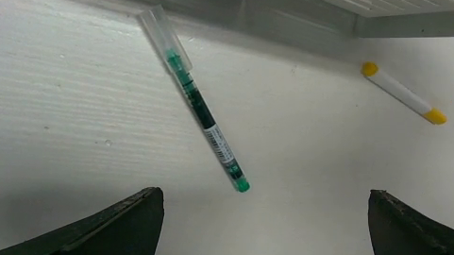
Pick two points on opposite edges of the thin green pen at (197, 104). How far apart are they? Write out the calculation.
True span ≈ 14.0 cm
Opposite edges: (148, 9), (243, 192)
Span in the image = sqrt((243 - 148)^2 + (192 - 9)^2) = 206 px
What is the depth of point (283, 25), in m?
0.273
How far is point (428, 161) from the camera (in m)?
0.396
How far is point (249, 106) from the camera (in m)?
0.275
